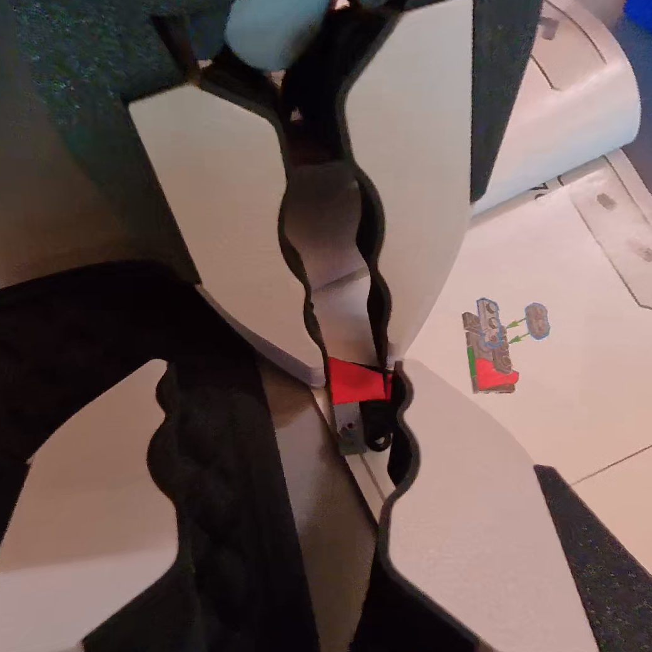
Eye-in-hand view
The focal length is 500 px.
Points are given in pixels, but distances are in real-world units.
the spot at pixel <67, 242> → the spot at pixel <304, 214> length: 8.7 cm
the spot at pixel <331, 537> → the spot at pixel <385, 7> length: 13.3 cm
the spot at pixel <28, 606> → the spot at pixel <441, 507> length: 6.2 cm
